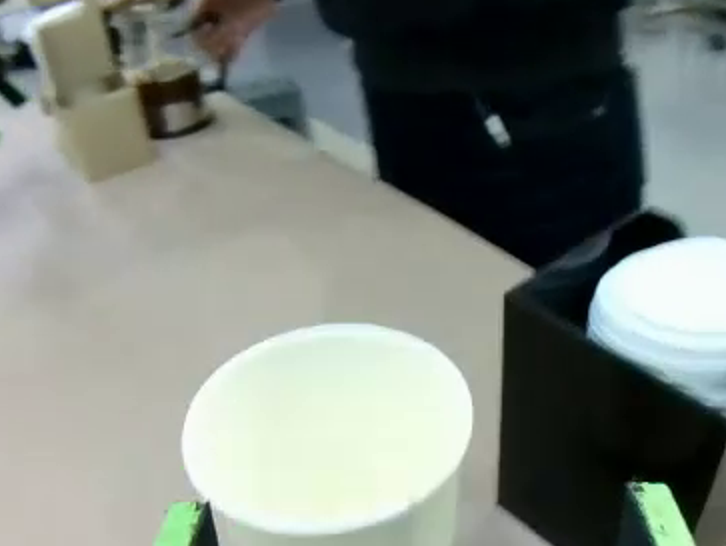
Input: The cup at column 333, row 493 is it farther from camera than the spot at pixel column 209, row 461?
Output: Yes
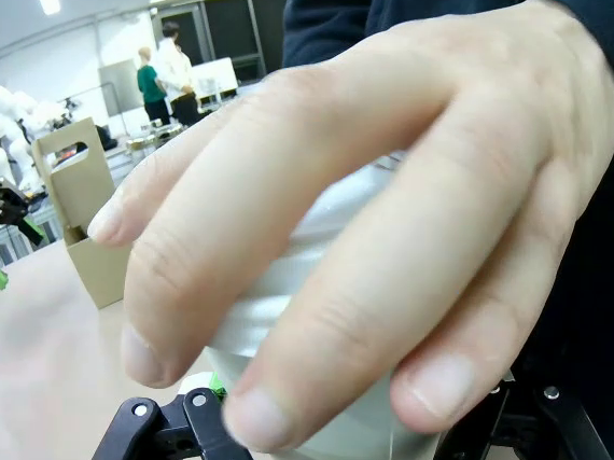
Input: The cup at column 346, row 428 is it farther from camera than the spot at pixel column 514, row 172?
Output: Yes
